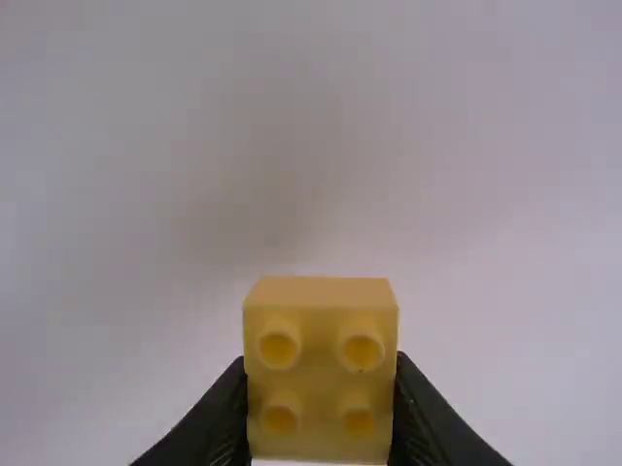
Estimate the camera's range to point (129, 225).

Somewhere near 14.4 centimeters.

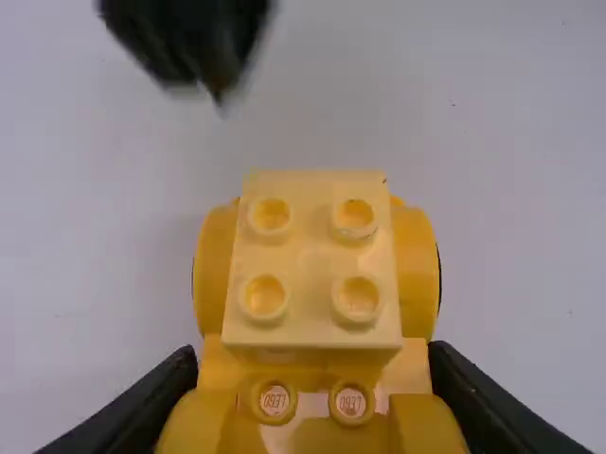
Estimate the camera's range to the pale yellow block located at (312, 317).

Somewhere near 7.0 centimeters.

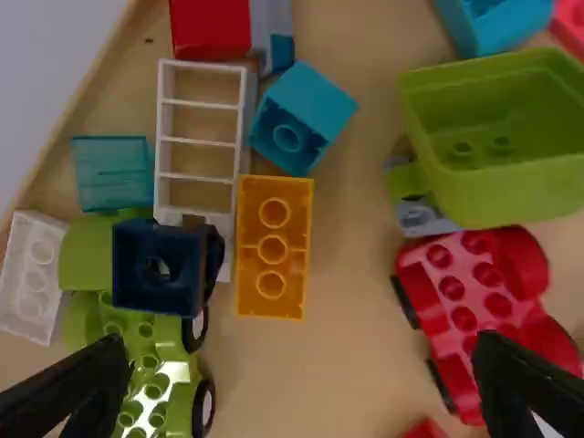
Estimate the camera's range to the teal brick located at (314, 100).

Somewhere near 14.5 centimeters.

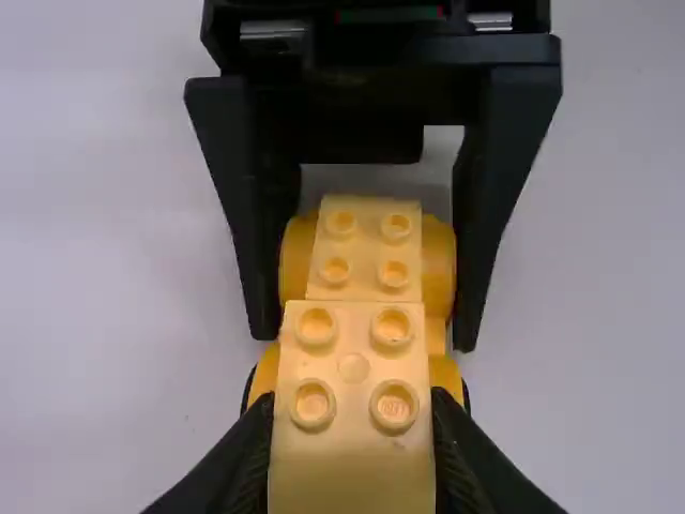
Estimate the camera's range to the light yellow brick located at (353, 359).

Somewhere near 8.9 centimeters.

